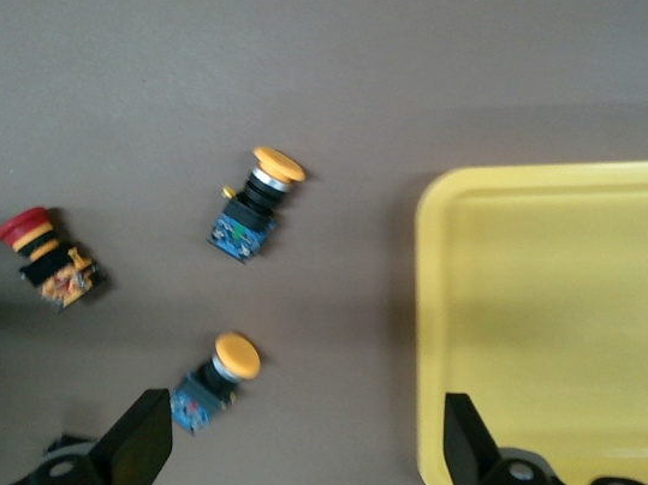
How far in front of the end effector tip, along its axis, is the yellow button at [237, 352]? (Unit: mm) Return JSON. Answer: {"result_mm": 186}
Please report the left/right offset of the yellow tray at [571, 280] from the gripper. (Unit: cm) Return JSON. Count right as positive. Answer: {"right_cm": 19}
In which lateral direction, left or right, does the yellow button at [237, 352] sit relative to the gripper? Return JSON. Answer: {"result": "left"}
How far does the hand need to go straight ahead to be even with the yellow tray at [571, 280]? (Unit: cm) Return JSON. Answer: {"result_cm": 19}
